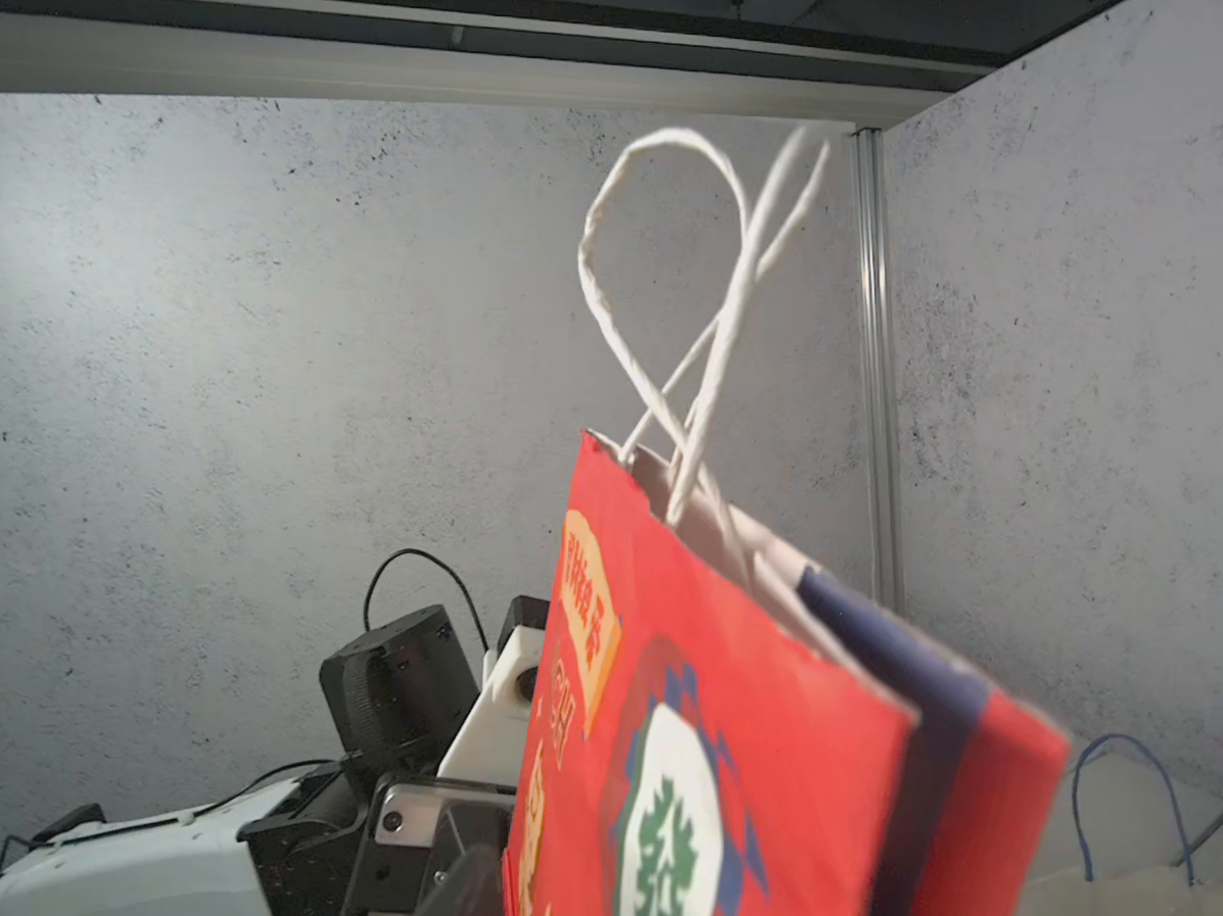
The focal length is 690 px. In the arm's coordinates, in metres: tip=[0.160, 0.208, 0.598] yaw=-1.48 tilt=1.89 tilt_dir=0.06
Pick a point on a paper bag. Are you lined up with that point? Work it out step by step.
Paper bag: pixel (744, 770)
Spot straight below the gripper: (708, 859)
Error right in the image ~ 0.006 m
Error up in the image ~ -0.024 m (as if seen from straight overhead; perspective puts the point's pixel above the landing spot)
Image right, in the arm's axes = (cos(yaw), sin(yaw)) = (cos(-1.48), sin(-1.48)) = (0.091, -0.996)
Image up, in the arm's axes = (-sin(yaw), cos(yaw)) = (0.996, 0.091)
Move = error right * image right + error up * image up = 0.006 * (0.091, -0.996) + (-0.024) * (0.996, 0.091) = (-0.023, -0.008) m
Target = tip + move = (0.160, 0.208) + (-0.023, -0.008) = (0.137, 0.200) m
Distance to move = sqrt((-0.023)**2 + (-0.008)**2) = 0.024 m
Lined up (within 0.02 m)? 0.024 >= 0.02, so no
